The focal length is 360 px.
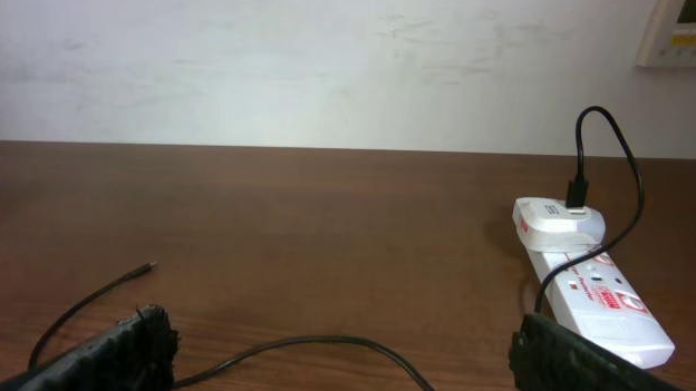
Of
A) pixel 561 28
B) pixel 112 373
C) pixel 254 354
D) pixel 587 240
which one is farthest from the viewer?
pixel 561 28

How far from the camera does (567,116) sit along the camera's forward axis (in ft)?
1.840

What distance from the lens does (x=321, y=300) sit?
33.1 centimetres

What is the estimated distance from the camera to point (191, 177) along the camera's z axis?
55.8 centimetres

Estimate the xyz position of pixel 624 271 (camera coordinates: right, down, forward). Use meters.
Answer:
(0.272, 0.075, 0.354)

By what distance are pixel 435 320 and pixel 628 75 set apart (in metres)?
0.484

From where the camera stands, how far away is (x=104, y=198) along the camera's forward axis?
50.5 cm

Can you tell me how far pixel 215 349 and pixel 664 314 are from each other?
376 mm

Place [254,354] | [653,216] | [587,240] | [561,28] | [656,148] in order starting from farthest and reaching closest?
[656,148] → [561,28] → [653,216] → [587,240] → [254,354]

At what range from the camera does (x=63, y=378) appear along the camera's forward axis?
60mm

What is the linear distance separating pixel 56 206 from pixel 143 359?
0.539 m

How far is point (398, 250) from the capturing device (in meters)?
0.392

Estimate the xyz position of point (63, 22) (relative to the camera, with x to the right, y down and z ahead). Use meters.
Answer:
(-0.470, -0.285, 0.589)

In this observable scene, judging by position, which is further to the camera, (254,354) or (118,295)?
(118,295)

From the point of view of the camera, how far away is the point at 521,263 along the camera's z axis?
36.7 centimetres

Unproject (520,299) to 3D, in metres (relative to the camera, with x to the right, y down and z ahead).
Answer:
(0.155, 0.094, 0.325)

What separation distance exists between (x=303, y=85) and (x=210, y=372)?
1.479ft

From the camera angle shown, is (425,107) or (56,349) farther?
(425,107)

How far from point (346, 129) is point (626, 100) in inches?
16.89

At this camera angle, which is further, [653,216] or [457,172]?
[457,172]

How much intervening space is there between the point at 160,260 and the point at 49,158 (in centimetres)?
43.9

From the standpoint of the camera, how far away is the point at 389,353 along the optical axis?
280 mm

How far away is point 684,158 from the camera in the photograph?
57.1 centimetres
